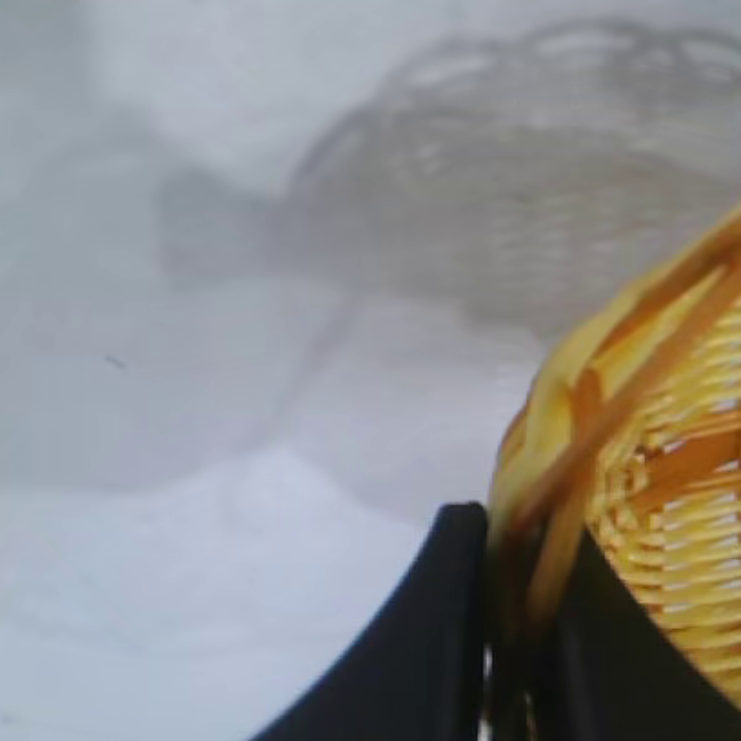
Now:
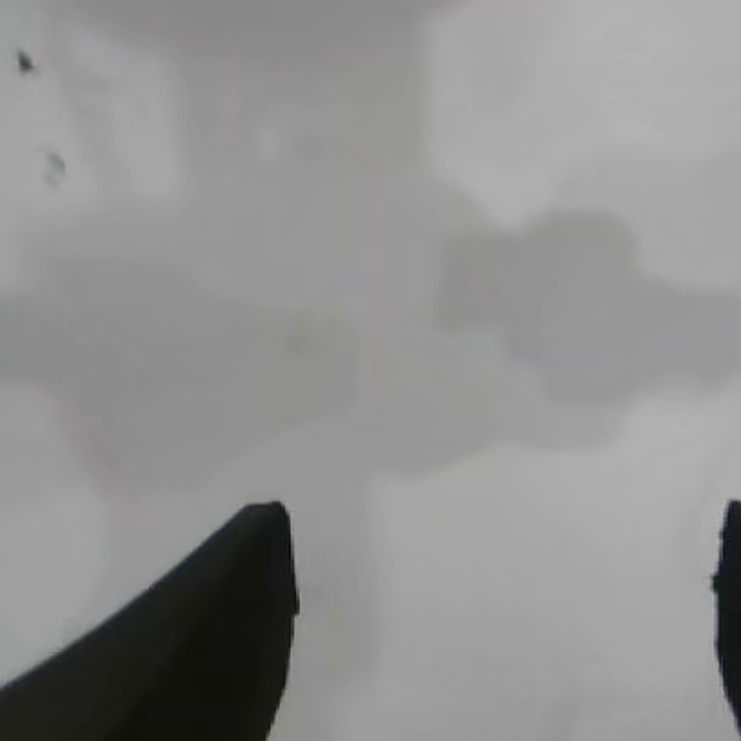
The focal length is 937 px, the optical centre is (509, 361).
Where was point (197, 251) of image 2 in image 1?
out of view
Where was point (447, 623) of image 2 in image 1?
out of view
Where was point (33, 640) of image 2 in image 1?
out of view
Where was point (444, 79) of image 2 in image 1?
out of view
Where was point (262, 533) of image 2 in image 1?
on the gripper
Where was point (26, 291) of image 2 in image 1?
out of view
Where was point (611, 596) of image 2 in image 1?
out of view
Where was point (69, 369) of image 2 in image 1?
out of view
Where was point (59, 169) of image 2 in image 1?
out of view
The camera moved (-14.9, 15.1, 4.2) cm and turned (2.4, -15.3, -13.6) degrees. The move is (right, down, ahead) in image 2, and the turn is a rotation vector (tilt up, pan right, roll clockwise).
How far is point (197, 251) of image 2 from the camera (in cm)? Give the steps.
In image 1: out of view, so can't triangulate
Estimated depth ≈ 20.5 cm
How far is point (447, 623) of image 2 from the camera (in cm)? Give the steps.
In image 1: out of view, so can't triangulate
Estimated depth ≈ 24.4 cm
